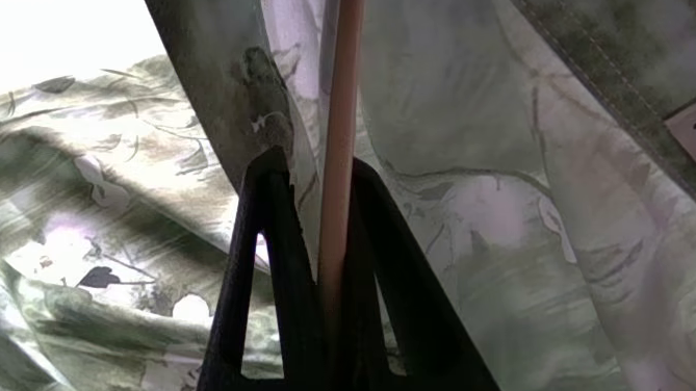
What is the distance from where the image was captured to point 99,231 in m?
0.387

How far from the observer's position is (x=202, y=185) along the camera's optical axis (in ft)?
1.256

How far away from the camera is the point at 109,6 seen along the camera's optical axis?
0.479m

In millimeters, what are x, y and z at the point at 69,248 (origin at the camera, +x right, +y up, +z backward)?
(-168, -31, -382)

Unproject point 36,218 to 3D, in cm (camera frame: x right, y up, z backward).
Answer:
(-19.4, -1.4, -39.4)

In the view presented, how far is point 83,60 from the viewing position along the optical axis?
45.3cm

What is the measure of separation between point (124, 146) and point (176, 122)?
0.036 meters

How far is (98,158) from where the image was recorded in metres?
0.391

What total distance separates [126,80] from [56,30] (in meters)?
0.095

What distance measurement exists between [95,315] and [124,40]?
0.218 m

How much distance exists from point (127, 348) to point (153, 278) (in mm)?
47

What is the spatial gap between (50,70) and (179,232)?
0.176 meters

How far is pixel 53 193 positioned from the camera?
39.9 centimetres

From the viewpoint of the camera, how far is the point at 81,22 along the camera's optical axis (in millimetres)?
475

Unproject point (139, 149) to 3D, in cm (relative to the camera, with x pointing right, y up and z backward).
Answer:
(-12.9, 2.9, -39.8)

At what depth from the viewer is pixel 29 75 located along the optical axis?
0.453m

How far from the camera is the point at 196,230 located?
1.229ft
